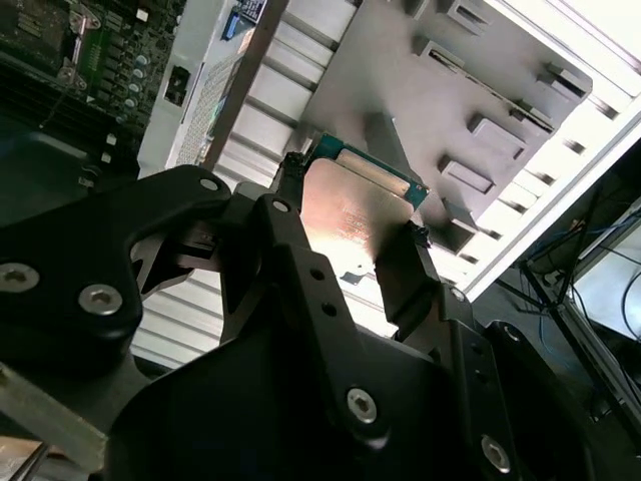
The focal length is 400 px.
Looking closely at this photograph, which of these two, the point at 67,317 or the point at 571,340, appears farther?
the point at 571,340

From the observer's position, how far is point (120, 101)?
358 millimetres

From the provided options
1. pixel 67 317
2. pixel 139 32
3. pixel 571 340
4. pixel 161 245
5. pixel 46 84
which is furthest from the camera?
pixel 571 340

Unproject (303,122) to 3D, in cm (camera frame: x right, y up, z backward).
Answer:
(-1.4, 11.1, -38.1)

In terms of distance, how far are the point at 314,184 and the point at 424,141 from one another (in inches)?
10.98

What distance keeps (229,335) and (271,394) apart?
36 mm

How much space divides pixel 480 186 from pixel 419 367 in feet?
1.165

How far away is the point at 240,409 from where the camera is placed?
0.061m

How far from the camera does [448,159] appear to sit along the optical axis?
39.5 cm

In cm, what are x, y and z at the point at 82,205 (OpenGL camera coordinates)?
(-4.7, 0.7, -7.9)

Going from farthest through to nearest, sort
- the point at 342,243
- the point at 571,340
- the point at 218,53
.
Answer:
the point at 571,340 > the point at 218,53 > the point at 342,243

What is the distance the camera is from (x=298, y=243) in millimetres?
97

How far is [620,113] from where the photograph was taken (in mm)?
373

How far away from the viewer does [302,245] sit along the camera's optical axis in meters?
0.097

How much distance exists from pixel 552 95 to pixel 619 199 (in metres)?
1.227

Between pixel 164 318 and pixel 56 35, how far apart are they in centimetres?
34.8

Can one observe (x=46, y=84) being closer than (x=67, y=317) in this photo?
No

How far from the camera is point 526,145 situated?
0.373 m

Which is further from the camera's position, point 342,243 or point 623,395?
point 623,395

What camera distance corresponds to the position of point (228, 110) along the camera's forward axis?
36.3 cm

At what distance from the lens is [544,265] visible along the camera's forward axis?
142.6cm

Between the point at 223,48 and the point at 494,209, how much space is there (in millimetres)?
329

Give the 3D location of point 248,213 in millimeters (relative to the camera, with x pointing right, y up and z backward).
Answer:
(-19, 7, -109)
